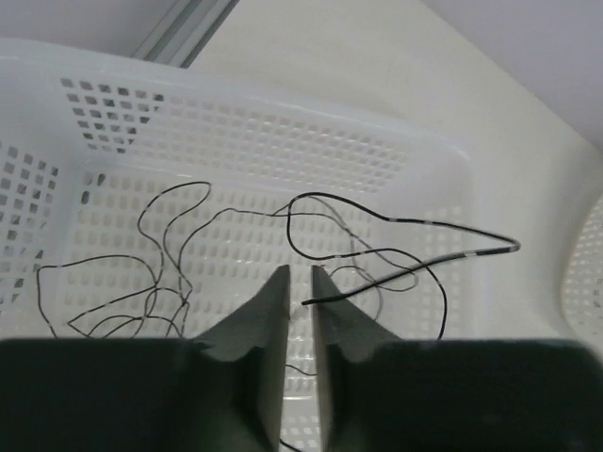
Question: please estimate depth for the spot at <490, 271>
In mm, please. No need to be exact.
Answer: 399

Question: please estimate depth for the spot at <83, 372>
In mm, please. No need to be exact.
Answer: 31

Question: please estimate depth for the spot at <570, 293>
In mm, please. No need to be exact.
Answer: 413

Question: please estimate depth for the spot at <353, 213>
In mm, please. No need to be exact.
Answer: 353

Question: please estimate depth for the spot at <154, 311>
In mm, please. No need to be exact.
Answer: 297

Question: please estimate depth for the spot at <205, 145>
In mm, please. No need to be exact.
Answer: 285

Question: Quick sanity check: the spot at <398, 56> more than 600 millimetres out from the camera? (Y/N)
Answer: N

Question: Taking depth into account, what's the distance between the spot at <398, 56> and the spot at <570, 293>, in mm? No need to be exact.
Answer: 327

